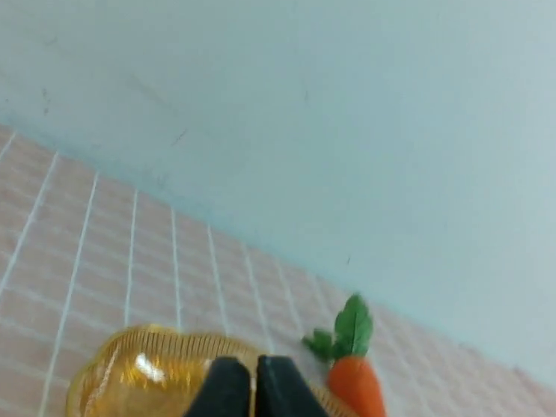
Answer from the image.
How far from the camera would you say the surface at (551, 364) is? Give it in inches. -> 34.7
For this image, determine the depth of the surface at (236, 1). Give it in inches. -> 24.8
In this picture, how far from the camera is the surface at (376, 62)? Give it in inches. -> 26.5
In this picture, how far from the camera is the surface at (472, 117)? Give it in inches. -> 28.0
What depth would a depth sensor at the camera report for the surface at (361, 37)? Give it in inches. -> 25.9
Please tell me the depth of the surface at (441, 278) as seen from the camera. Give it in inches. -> 31.7
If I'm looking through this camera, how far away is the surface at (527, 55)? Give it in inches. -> 26.9
